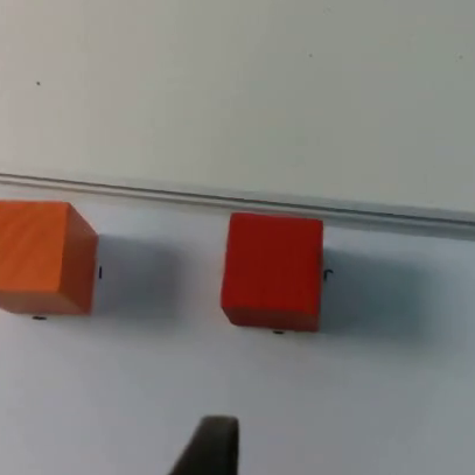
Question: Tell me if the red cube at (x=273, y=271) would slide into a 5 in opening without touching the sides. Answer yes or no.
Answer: Yes

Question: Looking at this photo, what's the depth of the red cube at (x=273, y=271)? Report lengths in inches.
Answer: It's roughly 13.7 in from the lens.

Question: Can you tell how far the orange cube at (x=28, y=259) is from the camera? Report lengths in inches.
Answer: It's about 14.3 in away.

